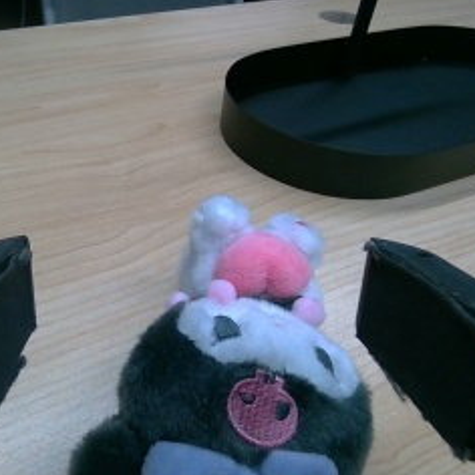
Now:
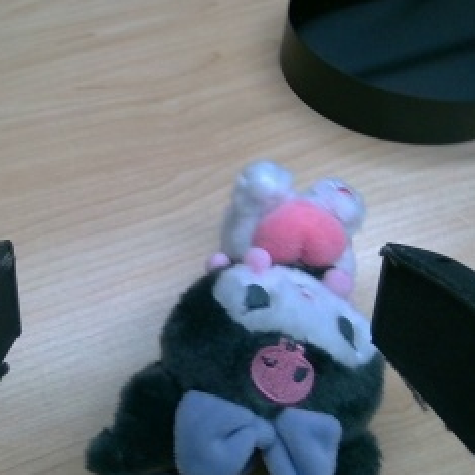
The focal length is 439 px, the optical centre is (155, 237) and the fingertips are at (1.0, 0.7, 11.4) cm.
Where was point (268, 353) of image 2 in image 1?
[244, 387]
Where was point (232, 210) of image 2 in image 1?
[189, 248]
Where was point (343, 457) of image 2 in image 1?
out of view
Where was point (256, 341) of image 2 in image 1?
[231, 373]
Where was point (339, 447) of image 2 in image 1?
out of view
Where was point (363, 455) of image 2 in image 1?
out of view
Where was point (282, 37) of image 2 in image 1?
[222, 111]
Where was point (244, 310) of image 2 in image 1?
[214, 341]
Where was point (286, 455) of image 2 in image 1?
out of view
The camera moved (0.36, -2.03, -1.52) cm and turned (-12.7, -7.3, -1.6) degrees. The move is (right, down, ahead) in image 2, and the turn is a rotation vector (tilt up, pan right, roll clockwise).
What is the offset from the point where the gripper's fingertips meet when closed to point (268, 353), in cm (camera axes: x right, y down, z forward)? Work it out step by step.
Same point in image 1: (244, 387)
Lens distortion: small
Corrected for the turn = (244, 387) rotated by (12.7, 7.3, 1.6) degrees = (295, 291)
Parallax in y = 291 - 353 = -62 px
Pixels from centre = 291 - 237 = 54 px
Depth = (focal length × move down - pixels from centre × move ahead) / parallax = (439 × (-2.03) - 54 × (-1.52)) / (-62) = (-891.17 - (-82.08)) / (-62) = -809.09 / (-62) = 13.0 cm
Right of the camera = (x - centre x) × depth / focal length = (268 - 155) × 13.0 / 439 = 3.3 cm
Down from the camera = (y - centre y) × depth / focal length = (353 - 237) × 13.0 / 439 = 3.4 cm
Offset = (right, down, depth) - fingertips = (3.3, 3.4, 13.0) - (1.0, 0.7, 11.4) = (2.3, 2.7, 1.6) cm
Between the fingers? no
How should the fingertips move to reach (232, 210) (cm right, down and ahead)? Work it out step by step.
Same point in image 1: (189, 248)
Lens distortion: small
Corrected for the turn = (189, 248) rotated by (12.7, 7.3, 1.6) degrees = (249, 151)
Parallax in y = 151 - 210 = -59 px
Pixels from centre = 151 - 237 = -86 px
Depth = (focal length × move down - pixels from centre × move ahead) / parallax = (439 × (-2.03) - (-86) × (-1.52)) / (-59) = (-891.17 - 130.72) / (-59) = -1021.89 / (-59) = 17.3 cm
Right of the camera = (x - centre x) × depth / focal length = (232 - 155) × 17.3 / 439 = 3.0 cm
Down from the camera = (y - centre y) × depth / focal length = (210 - 237) × 17.3 / 439 = -1.1 cm
Offset = (right, down, depth) - fingertips = (3.0, -1.1, 17.3) - (1.0, 0.7, 11.4) = (2.0, -1.8, 5.9) cm
Between the fingers? no
